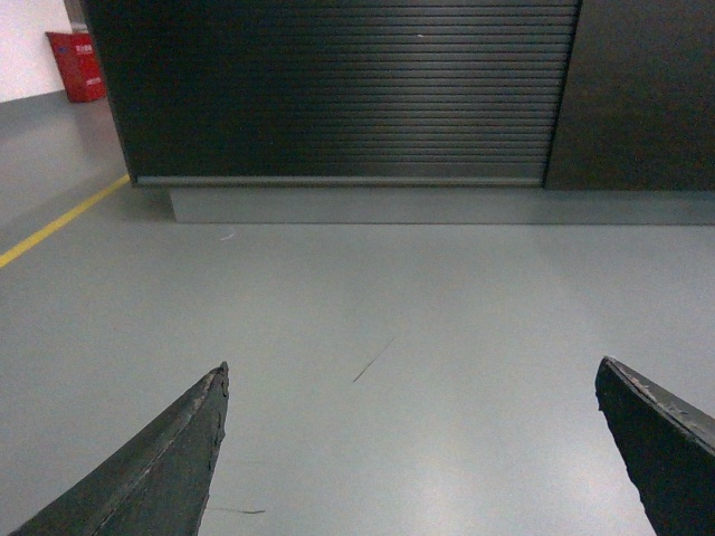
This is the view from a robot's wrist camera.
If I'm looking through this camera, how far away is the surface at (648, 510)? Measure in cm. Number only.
8.1

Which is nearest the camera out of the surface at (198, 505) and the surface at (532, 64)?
surface at (198, 505)

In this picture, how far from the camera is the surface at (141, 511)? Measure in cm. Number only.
6.8

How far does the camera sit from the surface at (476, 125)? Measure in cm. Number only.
131.2

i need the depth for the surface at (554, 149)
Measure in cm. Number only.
131.9

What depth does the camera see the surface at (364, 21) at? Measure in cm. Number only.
118.8

